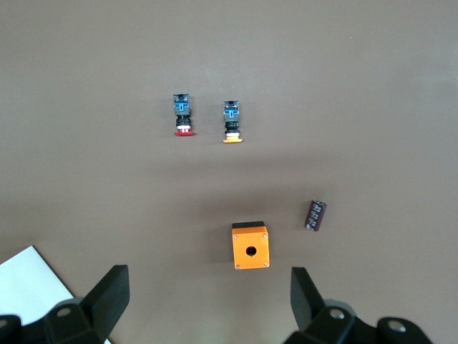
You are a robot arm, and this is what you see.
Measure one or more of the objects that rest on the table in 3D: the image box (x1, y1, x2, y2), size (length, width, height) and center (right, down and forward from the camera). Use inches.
1. orange square box: [232, 221, 270, 269], [3.2, 2.8, 2.5], [1.8, 6.0, 23.4] in
2. black cylindrical capacitor: [305, 201, 327, 231], [2.6, 1.1, 1.1], [7.3, 3.6, 23.6] in

